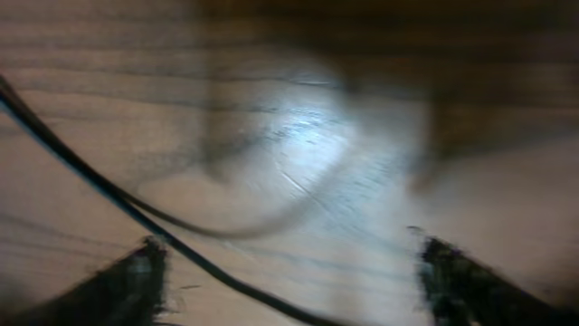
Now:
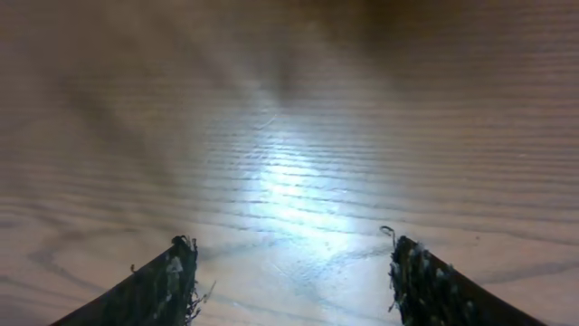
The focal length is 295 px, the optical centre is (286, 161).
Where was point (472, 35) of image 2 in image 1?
out of view
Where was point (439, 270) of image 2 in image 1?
on the gripper
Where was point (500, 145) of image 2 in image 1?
out of view
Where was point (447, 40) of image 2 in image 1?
out of view
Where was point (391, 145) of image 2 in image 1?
out of view
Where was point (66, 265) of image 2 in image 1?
out of view
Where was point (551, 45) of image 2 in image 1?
out of view
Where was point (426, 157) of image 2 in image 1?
out of view
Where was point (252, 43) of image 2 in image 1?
out of view
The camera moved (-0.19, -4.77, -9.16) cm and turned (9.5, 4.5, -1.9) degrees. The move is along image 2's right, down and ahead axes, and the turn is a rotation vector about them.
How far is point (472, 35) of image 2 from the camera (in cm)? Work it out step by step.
Match in image 1: out of view, so can't triangulate
Depth ~ 13.9 cm
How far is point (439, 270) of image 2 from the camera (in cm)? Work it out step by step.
Match in image 1: it moves with the camera, so can't triangulate
Depth ~ 7.0 cm
